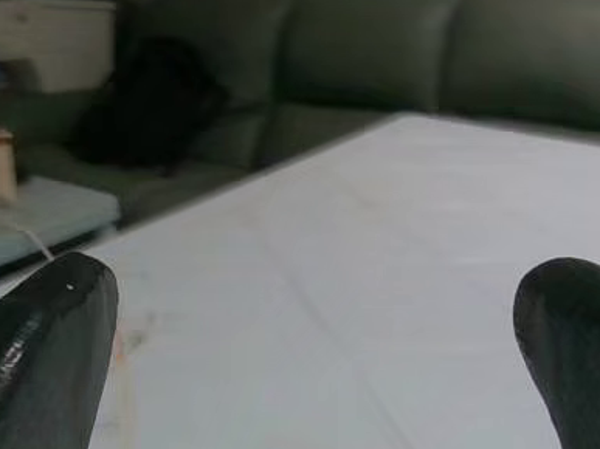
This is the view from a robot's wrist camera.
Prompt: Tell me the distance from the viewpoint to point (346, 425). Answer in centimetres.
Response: 27.2 cm

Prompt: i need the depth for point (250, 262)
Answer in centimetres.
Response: 42.7 cm

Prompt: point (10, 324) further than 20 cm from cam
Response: no

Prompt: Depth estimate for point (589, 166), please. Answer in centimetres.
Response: 78.0 cm

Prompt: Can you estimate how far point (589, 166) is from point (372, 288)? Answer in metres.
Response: 0.501 m

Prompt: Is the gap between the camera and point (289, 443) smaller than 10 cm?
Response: no

